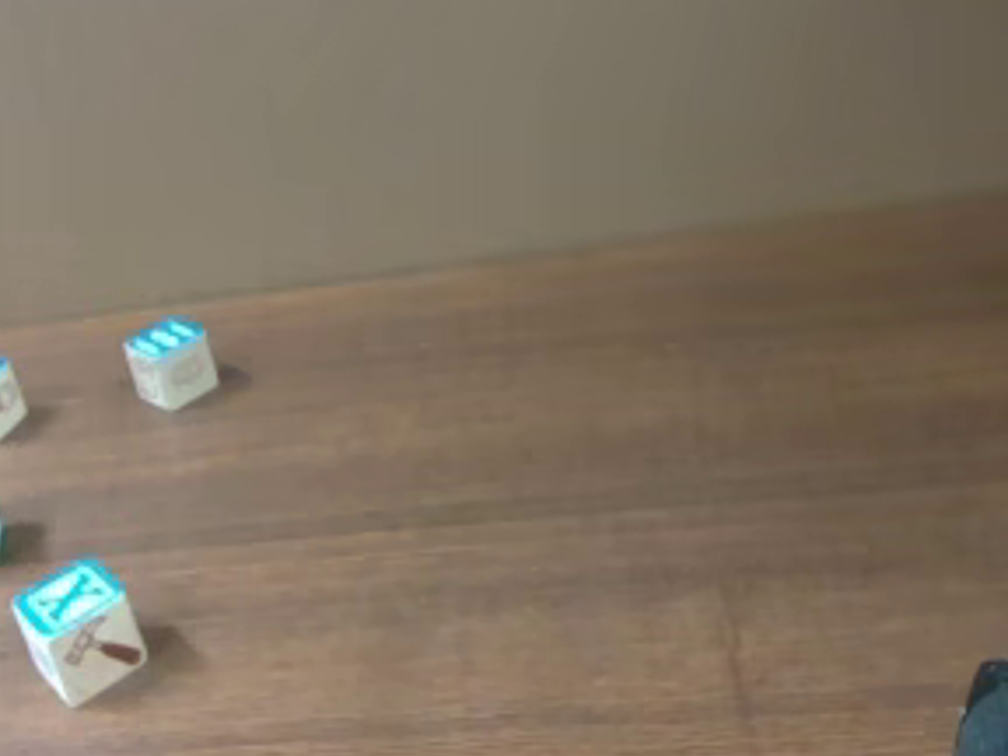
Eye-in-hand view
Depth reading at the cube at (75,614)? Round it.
14 inches
